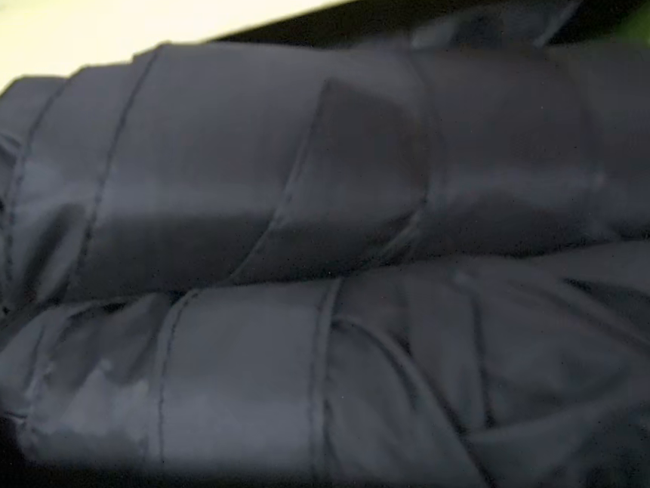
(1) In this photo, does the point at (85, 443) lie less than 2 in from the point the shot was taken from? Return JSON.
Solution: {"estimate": false}
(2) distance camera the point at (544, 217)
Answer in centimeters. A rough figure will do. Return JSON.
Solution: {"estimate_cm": 10}
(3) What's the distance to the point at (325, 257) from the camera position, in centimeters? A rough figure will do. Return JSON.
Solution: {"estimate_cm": 9}
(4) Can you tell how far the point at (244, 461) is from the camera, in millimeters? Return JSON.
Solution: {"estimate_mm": 76}
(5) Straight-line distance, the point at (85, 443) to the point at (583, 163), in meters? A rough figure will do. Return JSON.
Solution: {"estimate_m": 0.10}
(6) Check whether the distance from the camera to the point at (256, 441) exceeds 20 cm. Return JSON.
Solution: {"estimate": false}
